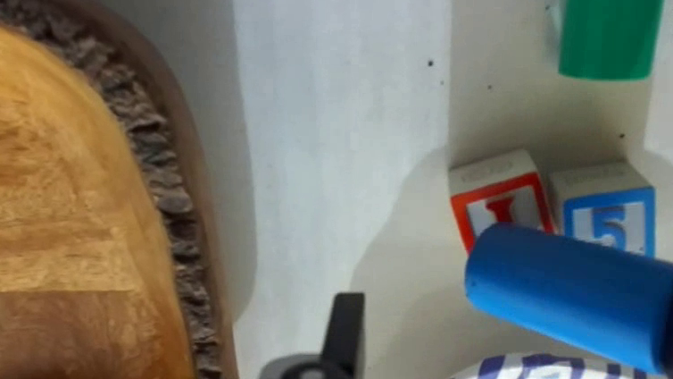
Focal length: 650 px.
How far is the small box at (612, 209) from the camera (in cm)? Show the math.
Real span ~ 3.0 cm
Edge pixels: (556, 209), (654, 209)
Apparent span = 654 - 556 = 98 px
Distance from the camera = focal length * real span / apparent span = 650 * 3.0 / 98 = 19.9 cm
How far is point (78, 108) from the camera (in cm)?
20.9
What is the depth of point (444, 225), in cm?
24.8
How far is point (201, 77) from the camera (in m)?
0.229
